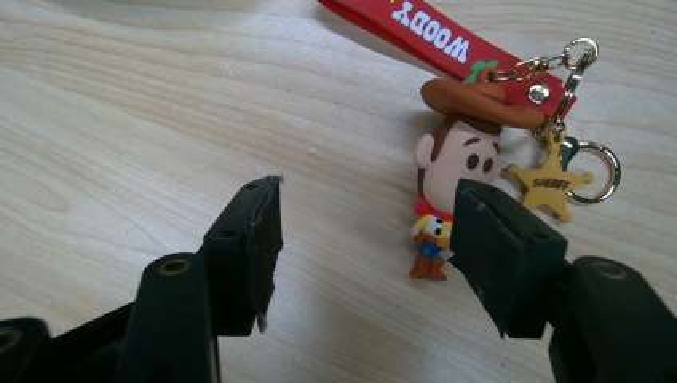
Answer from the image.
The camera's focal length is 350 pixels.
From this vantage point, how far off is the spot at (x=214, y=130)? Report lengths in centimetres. Roughly 14.4 cm.
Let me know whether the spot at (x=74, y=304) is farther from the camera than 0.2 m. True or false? False.
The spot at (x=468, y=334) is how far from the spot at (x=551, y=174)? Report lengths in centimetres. Roughly 6.8 cm.
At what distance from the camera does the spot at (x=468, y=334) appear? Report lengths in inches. Roughly 5.3 in.
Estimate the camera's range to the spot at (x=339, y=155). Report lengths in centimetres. Roughly 14.0 cm.
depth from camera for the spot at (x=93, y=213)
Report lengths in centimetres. Roughly 14.8 cm.
